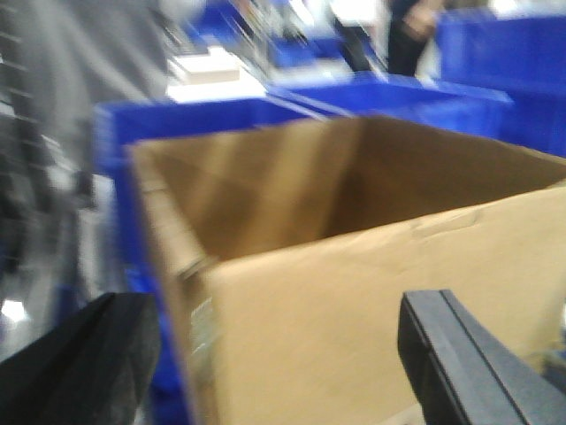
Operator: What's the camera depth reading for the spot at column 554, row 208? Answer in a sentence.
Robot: It's roughly 30.2 cm from the lens.
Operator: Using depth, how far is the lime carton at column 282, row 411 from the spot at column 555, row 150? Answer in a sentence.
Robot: I don't see any lime carton in this image.
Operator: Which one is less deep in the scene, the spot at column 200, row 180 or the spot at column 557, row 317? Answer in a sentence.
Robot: The spot at column 557, row 317 is in front.
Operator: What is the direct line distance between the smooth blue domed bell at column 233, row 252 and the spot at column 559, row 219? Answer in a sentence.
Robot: I'd need a view that shows the smooth blue domed bell, and this one doesn't.
